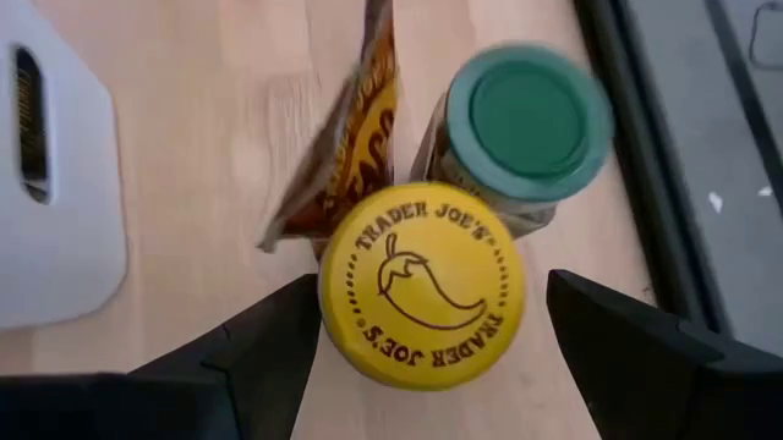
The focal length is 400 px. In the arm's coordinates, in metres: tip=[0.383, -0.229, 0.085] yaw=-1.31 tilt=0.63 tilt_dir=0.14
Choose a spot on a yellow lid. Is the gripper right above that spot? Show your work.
Yellow lid: at (422, 286)
Going straight down, the gripper lands at: (432, 290)
Error right in the picture ≈ -0.007 m
Error up in the picture ≈ -0.001 m
Picture right, in the arm's axes = (cos(yaw), sin(yaw)) = (cos(-1.31), sin(-1.31)) = (0.258, -0.966)
Picture up, in the arm's axes = (-sin(yaw), cos(yaw)) = (0.966, 0.258)
Move = error right × picture right + error up × picture up = -0.007 × (0.258, -0.966) + (-0.001) × (0.966, 0.258) = (-0.003, 0.007) m
Goal = tip + move = (0.383, -0.229) + (-0.003, 0.007) = (0.380, -0.222) m
Distance to move = √((-0.003)² + 0.007²) = 0.008 m
Lined up (within 0.02 m)? 0.008 < 0.02, so yes
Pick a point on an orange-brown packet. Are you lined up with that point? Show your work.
Orange-brown packet: at (344, 171)
Going straight down, the gripper lands at: (432, 290)
Error right in the picture ≈ -0.024 m
Error up in the picture ≈ 0.022 m
Picture right, in the arm's axes = (cos(yaw), sin(yaw)) = (cos(-1.31), sin(-1.31)) = (0.258, -0.966)
Picture up, in the arm's axes = (-sin(yaw), cos(yaw)) = (0.966, 0.258)
Move = error right × picture right + error up × picture up = -0.024 × (0.258, -0.966) + 0.022 × (0.966, 0.258) = (0.015, 0.029) m
Goal = tip + move = (0.383, -0.229) + (0.015, 0.029) = (0.398, -0.200) m
Distance to move = √(0.015² + 0.029²) = 0.033 m
Lined up (within 0.02 m)? 0.033 ≥ 0.02, so no
